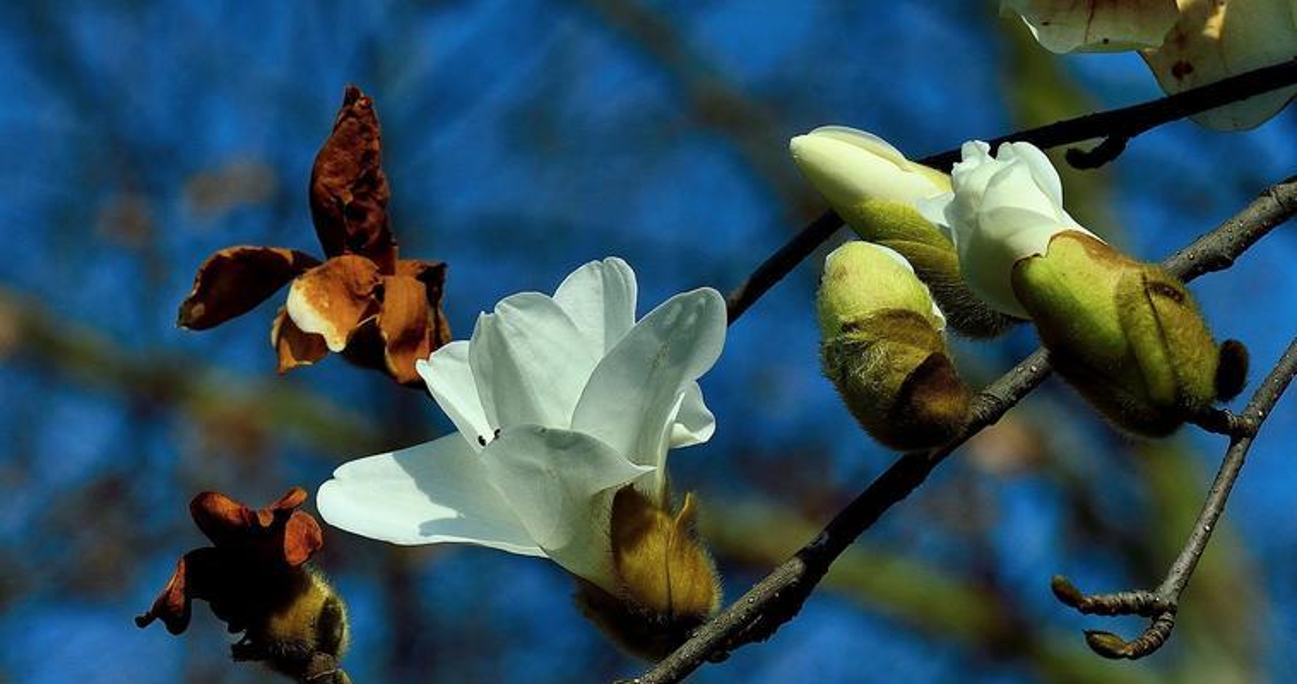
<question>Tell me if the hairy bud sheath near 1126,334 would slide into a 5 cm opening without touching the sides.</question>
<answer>yes</answer>
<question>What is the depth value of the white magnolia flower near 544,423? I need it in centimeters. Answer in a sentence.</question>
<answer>The distance from the camera to the white magnolia flower near 544,423 is 42.7 cm.</answer>
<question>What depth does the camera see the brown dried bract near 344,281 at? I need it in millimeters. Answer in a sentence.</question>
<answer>The camera sees the brown dried bract near 344,281 at a depth of 467 mm.</answer>
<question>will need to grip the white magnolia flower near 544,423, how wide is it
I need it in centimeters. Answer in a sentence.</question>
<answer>To fit around the white magnolia flower near 544,423, the fingers should spread 6.9 cm.</answer>
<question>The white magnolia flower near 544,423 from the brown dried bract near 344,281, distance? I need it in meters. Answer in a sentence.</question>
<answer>A straight line from the white magnolia flower near 544,423 to the brown dried bract near 344,281 would be 0.060 m long.</answer>
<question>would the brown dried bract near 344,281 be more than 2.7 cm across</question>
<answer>yes</answer>
